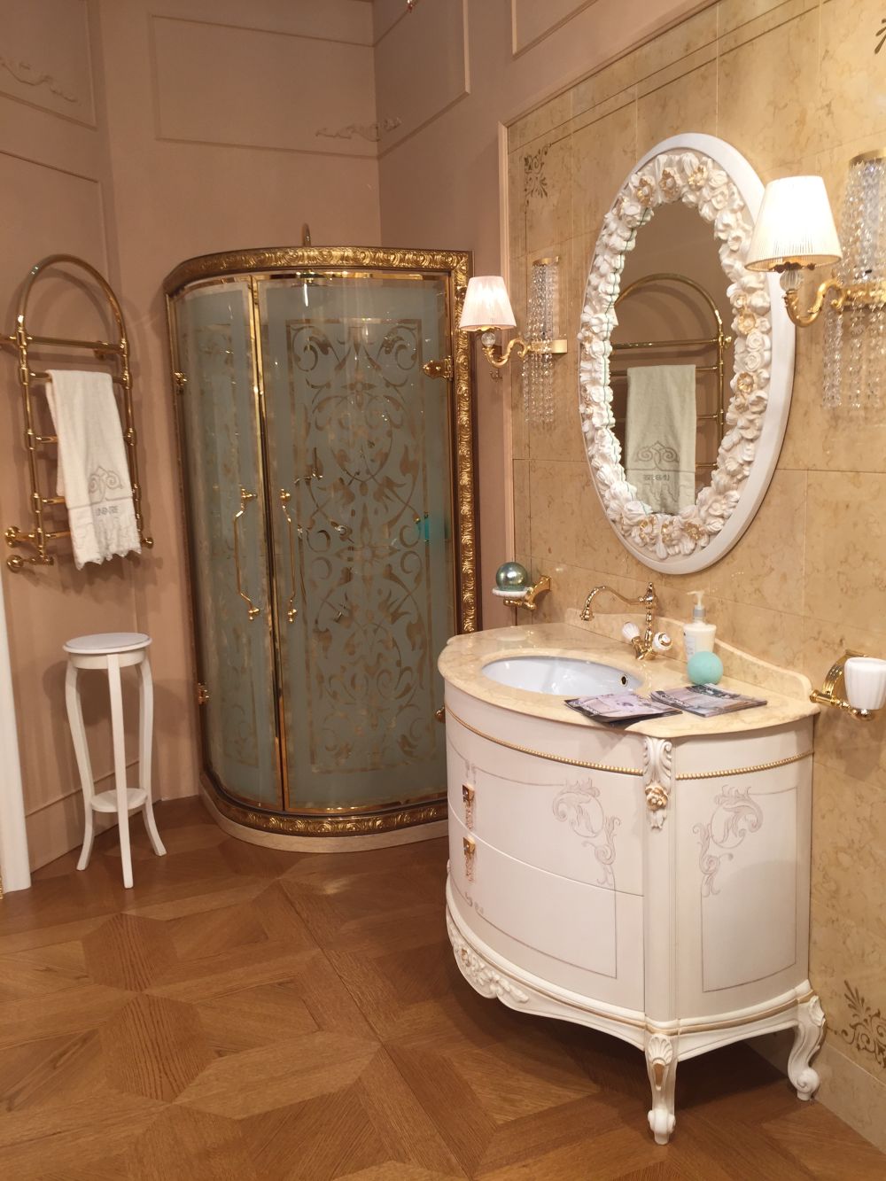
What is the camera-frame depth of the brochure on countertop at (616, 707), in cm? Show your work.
Edges: (571, 709), (676, 709)
Physical size parallel to the image plane ≈ 20.2 cm
Size in the image = 676 - 571 = 105 px
Focal length ≈ 1010 px
Depth = focal length × physical size / size in the image = 1010 × 20.2 / 105 = 194.3 cm
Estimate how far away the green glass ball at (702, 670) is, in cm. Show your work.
Edges: (686, 668), (723, 668)
Physical size parallel to the image plane ≈ 7.7 cm
Size in the image = 723 - 686 = 37 px
Depth = focal length × physical size / size in the image = 1010 × 7.7 / 37 = 210.2 cm
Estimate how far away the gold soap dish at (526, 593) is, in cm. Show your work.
Edges: (492, 594), (551, 580)
Physical size parallel to the image plane ≈ 17.2 cm
Size in the image = √((551 - 492)² + (594 - 580)²) = 61 px
Depth = focal length × physical size / size in the image = 1010 × 17.2 / 61 = 284.8 cm
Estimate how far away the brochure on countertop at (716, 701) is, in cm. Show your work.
Edges: (656, 700), (766, 700)
Physical size parallel to the image plane ≈ 21.6 cm
Size in the image = 766 - 656 = 110 px
Depth = focal length × physical size / size in the image = 1010 × 21.6 / 110 = 198.3 cm
